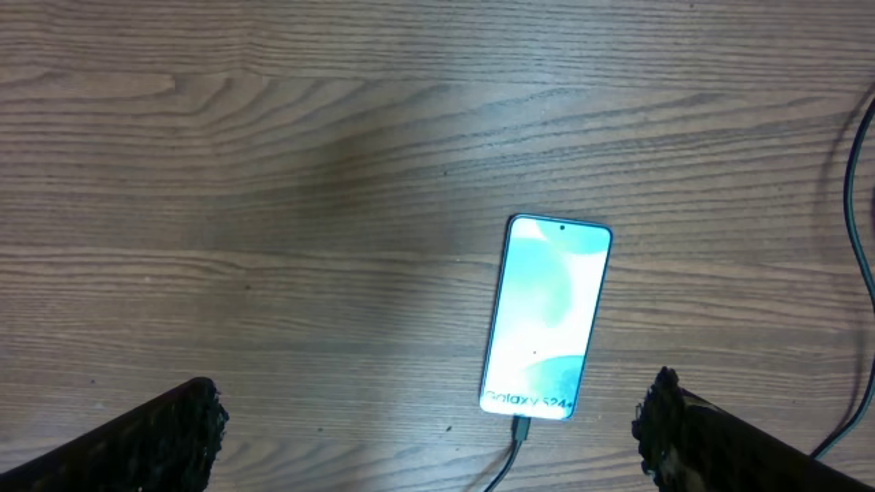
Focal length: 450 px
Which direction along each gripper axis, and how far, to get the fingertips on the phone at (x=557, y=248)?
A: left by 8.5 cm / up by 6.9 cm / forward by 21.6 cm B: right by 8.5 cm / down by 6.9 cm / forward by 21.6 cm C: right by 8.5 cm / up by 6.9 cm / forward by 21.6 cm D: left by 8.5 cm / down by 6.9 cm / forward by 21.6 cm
B
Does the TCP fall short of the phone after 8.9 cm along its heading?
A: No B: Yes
B
